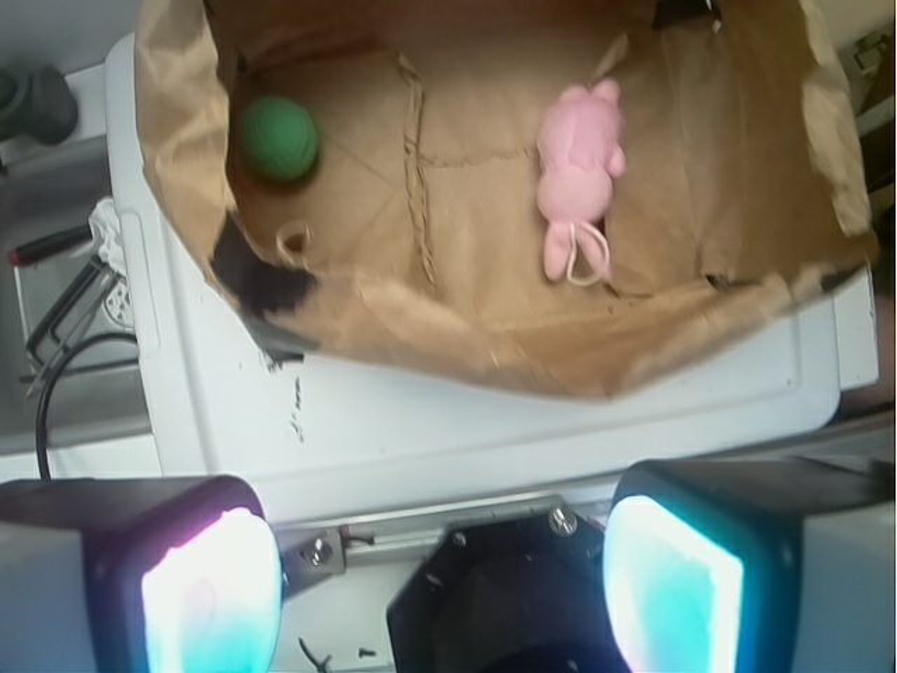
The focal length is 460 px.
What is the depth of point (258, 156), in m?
0.24
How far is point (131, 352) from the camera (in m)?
0.27
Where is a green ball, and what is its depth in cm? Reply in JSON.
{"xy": [279, 136], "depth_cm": 23.8}
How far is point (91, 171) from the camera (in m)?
0.27
